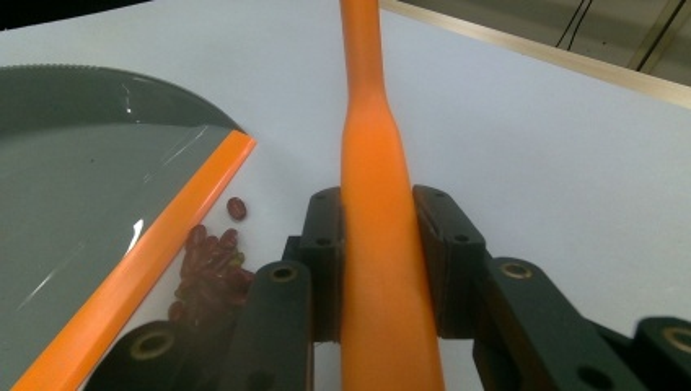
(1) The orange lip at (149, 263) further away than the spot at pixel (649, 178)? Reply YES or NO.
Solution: NO
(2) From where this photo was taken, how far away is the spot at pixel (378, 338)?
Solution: Around 2.9 inches
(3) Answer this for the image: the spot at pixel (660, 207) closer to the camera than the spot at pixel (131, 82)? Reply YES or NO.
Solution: YES
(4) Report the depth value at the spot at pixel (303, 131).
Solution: Around 9.5 inches
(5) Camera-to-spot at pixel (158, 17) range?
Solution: Around 15.3 inches
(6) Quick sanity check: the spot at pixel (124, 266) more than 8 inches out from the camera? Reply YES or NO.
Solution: NO
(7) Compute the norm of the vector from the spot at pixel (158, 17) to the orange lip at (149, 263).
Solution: Around 13.5 inches
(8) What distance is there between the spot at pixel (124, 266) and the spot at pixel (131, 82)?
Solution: Around 5.5 inches
